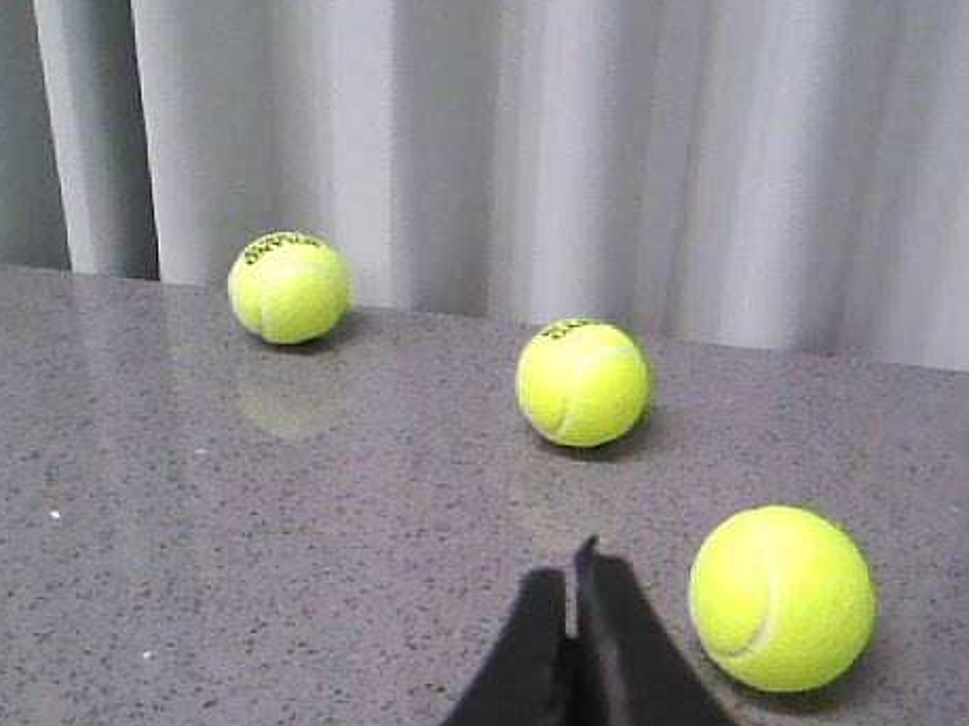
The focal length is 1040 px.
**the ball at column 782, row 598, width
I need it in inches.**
2.6 in

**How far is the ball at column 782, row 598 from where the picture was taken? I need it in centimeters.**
35.6 cm

